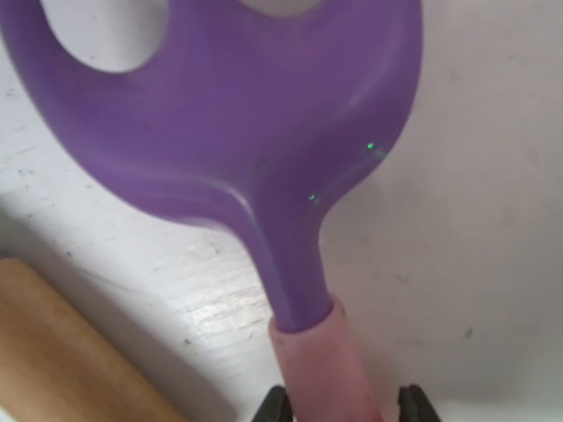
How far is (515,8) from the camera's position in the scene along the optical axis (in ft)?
0.223

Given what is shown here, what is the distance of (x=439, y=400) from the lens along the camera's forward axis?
100mm

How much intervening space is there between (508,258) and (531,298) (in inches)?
0.50

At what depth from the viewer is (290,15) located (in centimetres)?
7.7

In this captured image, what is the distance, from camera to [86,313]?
11.5 centimetres

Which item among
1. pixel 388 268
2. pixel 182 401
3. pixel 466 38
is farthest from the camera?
pixel 182 401

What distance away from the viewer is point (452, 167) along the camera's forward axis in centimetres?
8.0

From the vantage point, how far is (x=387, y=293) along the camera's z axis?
94 millimetres

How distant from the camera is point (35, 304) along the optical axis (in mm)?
101

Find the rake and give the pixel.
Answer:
[225,117]

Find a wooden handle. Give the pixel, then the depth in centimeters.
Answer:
[46, 381], 10.0 centimeters

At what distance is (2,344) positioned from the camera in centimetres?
9.9

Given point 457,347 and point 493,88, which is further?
point 457,347

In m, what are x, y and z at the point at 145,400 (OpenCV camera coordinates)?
(-0.035, 0.047, 0.106)

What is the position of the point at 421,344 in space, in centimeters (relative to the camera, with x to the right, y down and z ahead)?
(3.9, 3.4, 9.6)

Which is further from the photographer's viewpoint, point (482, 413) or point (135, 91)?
point (482, 413)

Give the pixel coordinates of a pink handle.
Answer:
(337, 409)

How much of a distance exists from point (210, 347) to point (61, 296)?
4.1 cm

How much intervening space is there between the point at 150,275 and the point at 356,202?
59 mm

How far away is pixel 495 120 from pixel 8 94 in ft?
0.373
